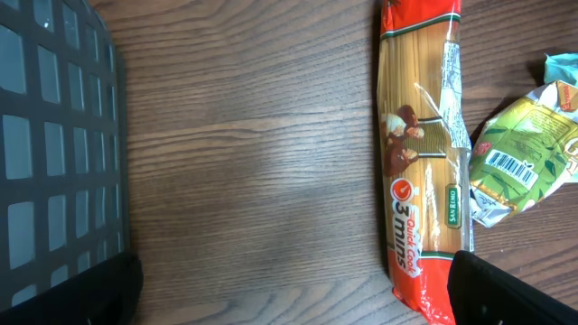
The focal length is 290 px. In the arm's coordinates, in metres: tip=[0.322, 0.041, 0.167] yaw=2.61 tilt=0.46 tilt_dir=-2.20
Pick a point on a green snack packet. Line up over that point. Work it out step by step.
Green snack packet: at (525, 154)
Spot straight below the gripper: (279, 201)
Offset right in the image ≈ 0.200 m
Offset up in the image ≈ 0.043 m
Image right, in the arm's axes = (cos(yaw), sin(yaw)) = (cos(2.61), sin(2.61)) = (-0.862, 0.507)
Image up, in the arm's axes = (-sin(yaw), cos(yaw)) = (-0.507, -0.862)
Move = offset right * image right + offset up * image up = 0.200 * (-0.862, 0.507) + 0.043 * (-0.507, -0.862) = (-0.194, 0.064) m
Target = tip + move = (0.322, 0.041) + (-0.194, 0.064) = (0.128, 0.105) m
Length of the move = sqrt((-0.194)^2 + 0.064^2) = 0.204 m
Lined up already (within 0.02 m)? 0.204 >= 0.02, so no
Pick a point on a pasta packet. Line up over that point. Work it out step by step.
Pasta packet: at (426, 147)
Spot straight below the gripper: (279, 201)
Offset right in the image ≈ 0.110 m
Offset up in the image ≈ 0.047 m
Image right, in the arm's axes = (cos(yaw), sin(yaw)) = (cos(2.61), sin(2.61)) = (-0.862, 0.507)
Image up, in the arm's axes = (-sin(yaw), cos(yaw)) = (-0.507, -0.862)
Move = offset right * image right + offset up * image up = 0.110 * (-0.862, 0.507) + 0.047 * (-0.507, -0.862) = (-0.119, 0.015) m
Target = tip + move = (0.322, 0.041) + (-0.119, 0.015) = (0.203, 0.056) m
Length of the move = sqrt((-0.119)^2 + 0.015^2) = 0.120 m
Lined up already (within 0.02 m)? 0.120 >= 0.02, so no
